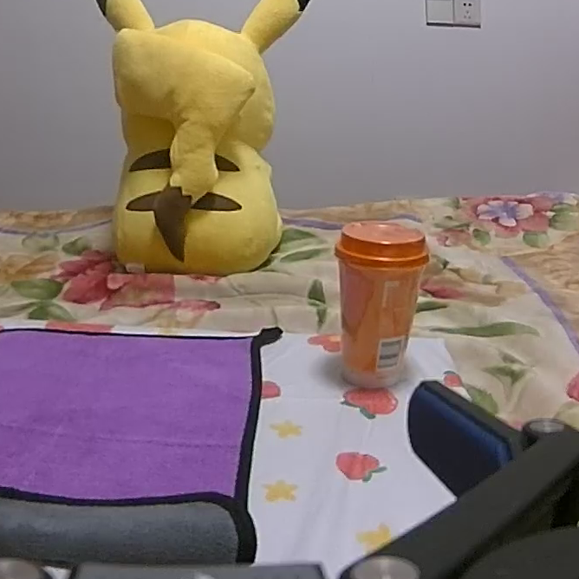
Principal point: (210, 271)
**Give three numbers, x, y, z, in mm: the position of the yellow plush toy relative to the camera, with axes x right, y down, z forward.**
(-8, -184, 801)

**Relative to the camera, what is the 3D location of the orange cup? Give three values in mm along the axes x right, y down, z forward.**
(144, 15, 498)

